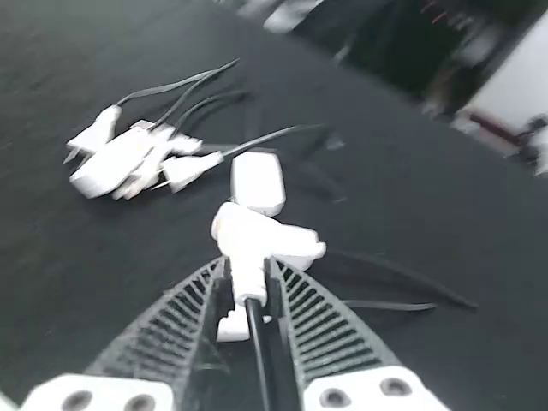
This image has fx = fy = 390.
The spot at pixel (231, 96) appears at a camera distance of 0.355 metres.
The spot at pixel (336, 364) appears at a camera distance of 0.084 metres.
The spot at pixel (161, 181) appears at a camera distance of 0.289 metres.
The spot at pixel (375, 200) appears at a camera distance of 0.325 metres.
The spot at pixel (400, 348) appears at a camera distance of 0.263 metres.
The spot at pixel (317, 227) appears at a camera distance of 0.300 metres.
